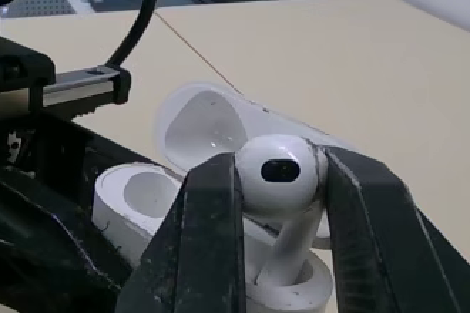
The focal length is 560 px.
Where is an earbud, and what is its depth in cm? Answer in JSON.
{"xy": [278, 174], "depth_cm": 9.1}
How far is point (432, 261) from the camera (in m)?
0.07
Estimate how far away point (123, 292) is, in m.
0.07
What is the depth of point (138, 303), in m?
0.06
